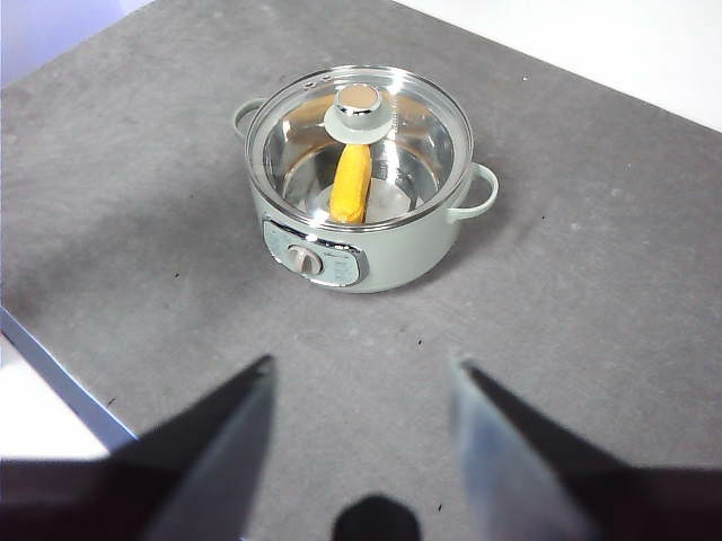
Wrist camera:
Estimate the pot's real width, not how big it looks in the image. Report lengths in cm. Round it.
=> 24
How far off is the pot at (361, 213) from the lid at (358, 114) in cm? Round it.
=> 12
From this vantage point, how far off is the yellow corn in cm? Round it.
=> 56
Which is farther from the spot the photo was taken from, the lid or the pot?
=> pot
